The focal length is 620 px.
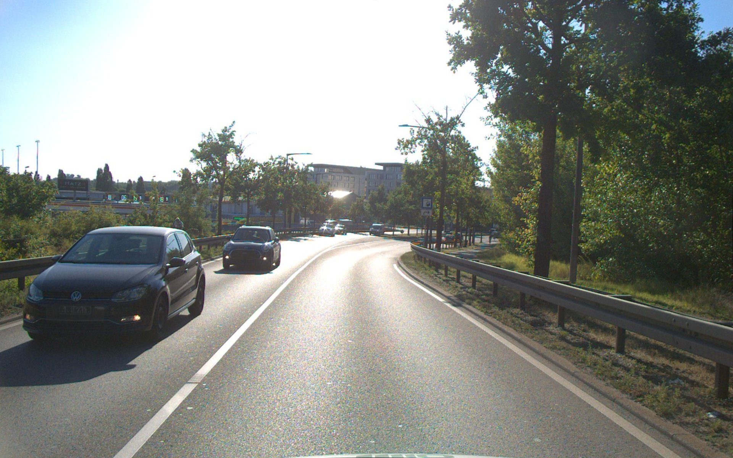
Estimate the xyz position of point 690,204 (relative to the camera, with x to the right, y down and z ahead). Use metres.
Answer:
(8.68, -0.56, 16.82)

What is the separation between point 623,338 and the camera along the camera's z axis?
7.54 meters

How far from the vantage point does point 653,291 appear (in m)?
16.2

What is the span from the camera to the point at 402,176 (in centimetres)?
3597

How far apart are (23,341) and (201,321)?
2536 millimetres

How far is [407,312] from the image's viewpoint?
11.3m

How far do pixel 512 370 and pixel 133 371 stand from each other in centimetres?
404

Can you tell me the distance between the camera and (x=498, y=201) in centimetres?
3898

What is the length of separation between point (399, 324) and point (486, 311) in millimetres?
2015

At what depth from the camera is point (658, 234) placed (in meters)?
17.9

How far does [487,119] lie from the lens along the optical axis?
12.7 meters

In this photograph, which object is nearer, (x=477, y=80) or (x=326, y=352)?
(x=326, y=352)

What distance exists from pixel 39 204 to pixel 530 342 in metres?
21.8

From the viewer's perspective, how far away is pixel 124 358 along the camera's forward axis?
7.22 metres

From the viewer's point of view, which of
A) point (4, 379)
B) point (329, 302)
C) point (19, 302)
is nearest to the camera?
point (4, 379)

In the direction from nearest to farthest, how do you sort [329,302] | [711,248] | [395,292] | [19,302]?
[19,302] < [329,302] < [395,292] < [711,248]

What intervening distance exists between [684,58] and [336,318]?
7.34 metres

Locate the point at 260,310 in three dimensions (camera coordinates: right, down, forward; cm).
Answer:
(-203, 147, 1120)

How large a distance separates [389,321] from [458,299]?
3.19m

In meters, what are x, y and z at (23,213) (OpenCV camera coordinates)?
(-13.10, -0.44, 23.14)

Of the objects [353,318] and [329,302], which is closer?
[353,318]

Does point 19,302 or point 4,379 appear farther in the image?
point 19,302

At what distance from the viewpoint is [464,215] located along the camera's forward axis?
7064 cm
